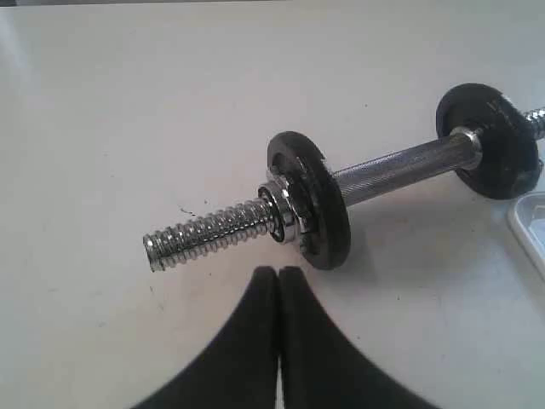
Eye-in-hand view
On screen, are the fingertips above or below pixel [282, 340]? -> Above
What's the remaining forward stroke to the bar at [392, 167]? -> 5.5 in
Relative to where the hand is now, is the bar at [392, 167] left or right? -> Right
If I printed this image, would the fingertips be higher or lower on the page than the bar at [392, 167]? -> Lower
